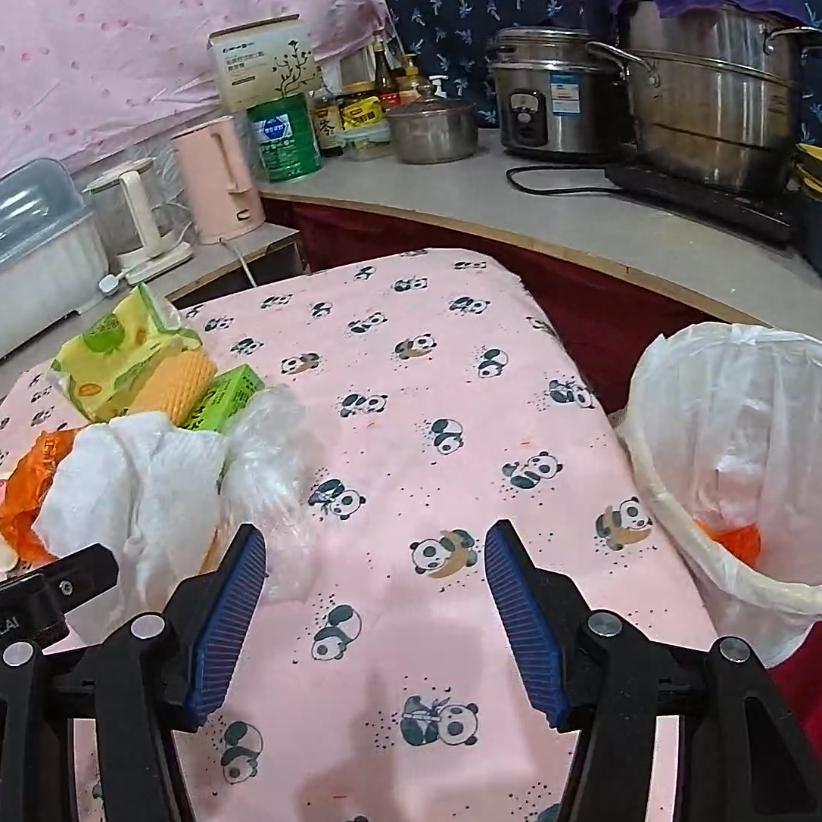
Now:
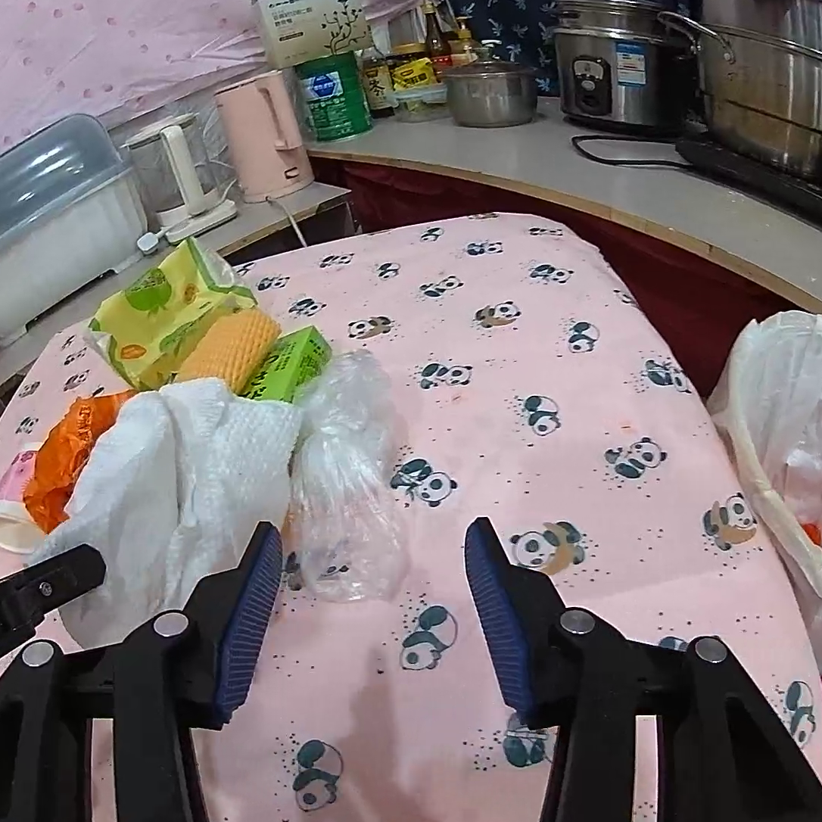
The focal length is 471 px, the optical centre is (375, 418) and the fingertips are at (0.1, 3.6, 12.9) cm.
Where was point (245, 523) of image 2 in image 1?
[178, 535]
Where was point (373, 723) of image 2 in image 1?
[289, 707]
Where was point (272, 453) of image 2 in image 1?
[201, 475]
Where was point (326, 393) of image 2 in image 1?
[248, 424]
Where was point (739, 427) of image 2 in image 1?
[635, 436]
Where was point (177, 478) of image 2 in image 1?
[127, 499]
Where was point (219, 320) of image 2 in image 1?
[165, 360]
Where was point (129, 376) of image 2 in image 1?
[86, 412]
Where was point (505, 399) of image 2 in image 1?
[415, 423]
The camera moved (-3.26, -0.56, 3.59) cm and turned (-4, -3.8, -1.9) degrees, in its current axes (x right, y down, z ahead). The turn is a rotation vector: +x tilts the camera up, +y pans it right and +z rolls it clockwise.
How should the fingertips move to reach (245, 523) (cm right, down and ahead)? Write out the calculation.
In image 1: (178, 535)
Lens distortion: too large to triangulate
Depth ≈ 20.2 cm
Right of the camera ≈ -5.8 cm
Down from the camera ≈ 4.7 cm
From the fingertips = (right, down, depth) − fingertips = (-5.8, 4.7, 20.2) − (0.1, 3.6, 12.9) = (-5.9, 1.1, 7.3) cm
Between the fingers? no
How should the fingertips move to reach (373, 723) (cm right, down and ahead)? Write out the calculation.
In image 1: (289, 707)
Lens distortion: noticeable, but triangulation still works here
Without the rotation = (289, 707) rotated by (4, 3.8, 1.9) degrees = (315, 659)
Parallax in y = 659 − 723 = -64 px
Pixels from centre = 659 − 418 = 241 px
Depth = (focal length × move down − pixels from centre × move ahead) ÷ parallax = (471 × (-0.56) − 241 × 3.59) ÷ (-64) = (-263.76 − 865.19) ÷ (-64) = -1128.95 ÷ (-64) = 17.6 cm
Right of the camera ≈ -0.1 cm
Down from the camera ≈ 13.5 cm
From the fingertips = (right, down, depth) − fingertips = (-0.1, 13.5, 17.6) − (0.1, 3.6, 12.9) = (-0.2, 9.9, 4.7) cm
Between the fingers? no
